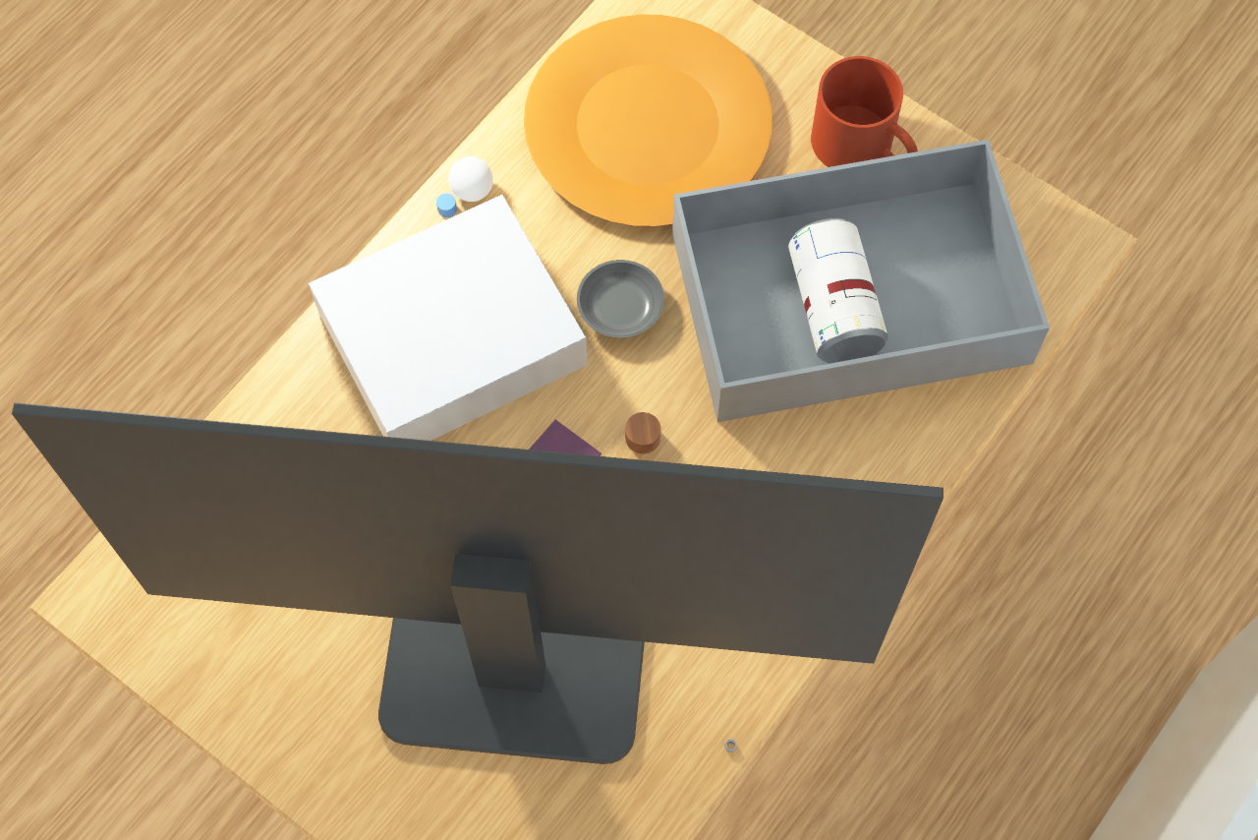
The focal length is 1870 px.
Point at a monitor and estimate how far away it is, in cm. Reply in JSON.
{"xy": [499, 560], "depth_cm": 136.0}
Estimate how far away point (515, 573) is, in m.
1.356
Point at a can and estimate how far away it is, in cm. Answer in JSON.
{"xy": [837, 290], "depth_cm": 168.6}
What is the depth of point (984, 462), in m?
2.592
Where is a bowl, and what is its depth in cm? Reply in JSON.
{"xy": [620, 298], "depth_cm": 175.5}
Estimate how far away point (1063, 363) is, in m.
2.652
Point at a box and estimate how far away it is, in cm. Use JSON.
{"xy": [450, 324], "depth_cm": 168.4}
